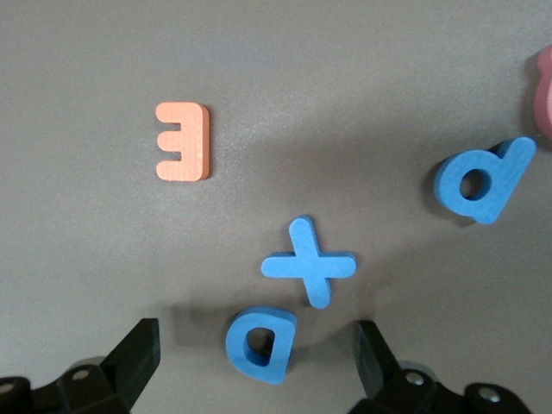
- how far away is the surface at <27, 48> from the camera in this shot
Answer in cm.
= 14.8
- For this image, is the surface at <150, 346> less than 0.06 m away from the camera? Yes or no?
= No.
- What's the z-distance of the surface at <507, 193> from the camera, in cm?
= 11.9
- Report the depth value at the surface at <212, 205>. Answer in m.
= 0.145
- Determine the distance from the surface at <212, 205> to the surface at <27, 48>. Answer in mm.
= 109
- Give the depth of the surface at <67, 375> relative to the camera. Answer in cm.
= 10.3
